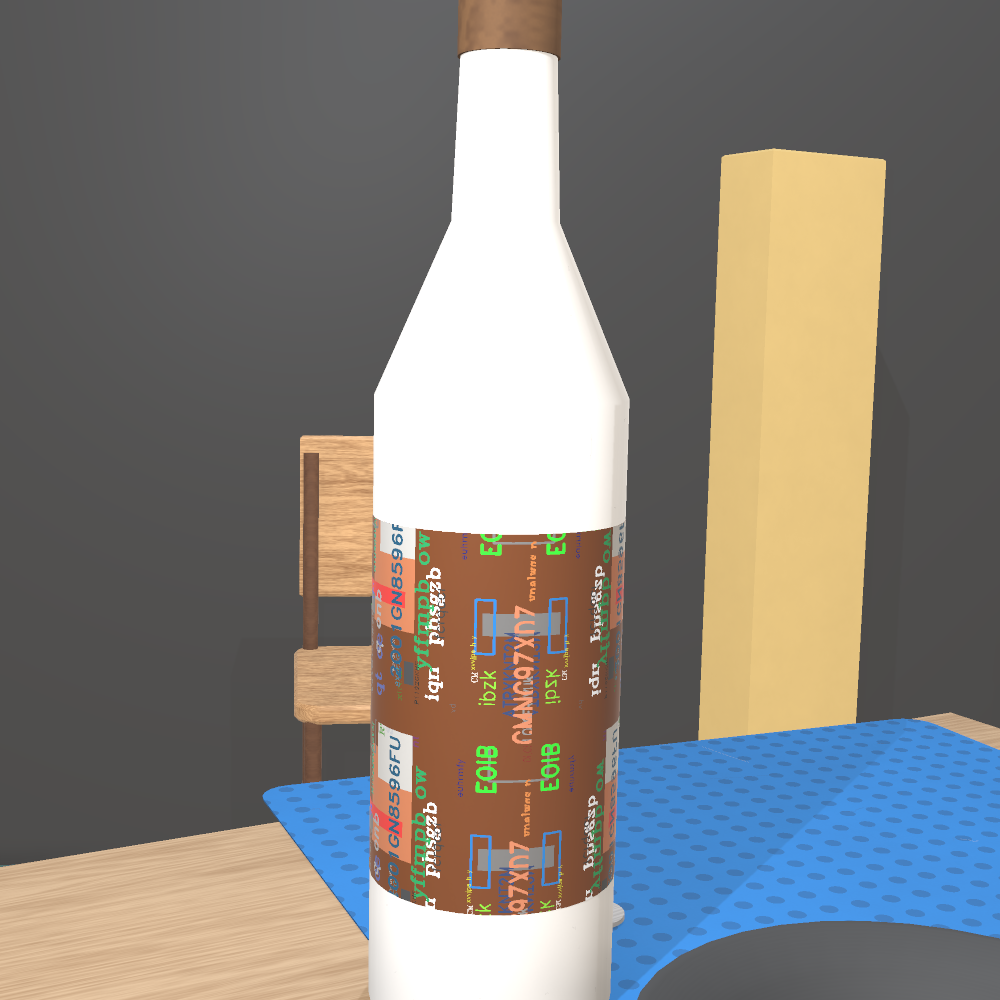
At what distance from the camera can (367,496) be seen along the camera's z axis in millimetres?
2616

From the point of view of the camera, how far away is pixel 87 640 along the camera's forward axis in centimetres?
274.4

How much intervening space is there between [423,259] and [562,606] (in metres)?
2.394

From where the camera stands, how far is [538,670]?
40.3 centimetres

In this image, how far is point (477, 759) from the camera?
0.405m

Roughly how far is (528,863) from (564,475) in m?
0.111

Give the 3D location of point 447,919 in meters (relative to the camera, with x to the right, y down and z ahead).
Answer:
(-0.015, 0.120, 0.413)

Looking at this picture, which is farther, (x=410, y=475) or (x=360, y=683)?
(x=360, y=683)

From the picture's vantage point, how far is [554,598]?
0.402 m

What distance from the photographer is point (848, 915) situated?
1.685ft

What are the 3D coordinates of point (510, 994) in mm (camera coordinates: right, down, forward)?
(3, 142, 414)

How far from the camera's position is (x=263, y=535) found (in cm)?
276.6

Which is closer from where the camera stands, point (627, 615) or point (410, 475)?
point (410, 475)

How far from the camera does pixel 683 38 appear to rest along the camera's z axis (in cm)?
275.6

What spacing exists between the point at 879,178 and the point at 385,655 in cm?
240.3

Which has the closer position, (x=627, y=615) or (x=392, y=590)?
(x=392, y=590)

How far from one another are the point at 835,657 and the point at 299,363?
3.795 ft

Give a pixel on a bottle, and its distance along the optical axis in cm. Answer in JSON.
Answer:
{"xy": [498, 572], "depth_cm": 39.8}
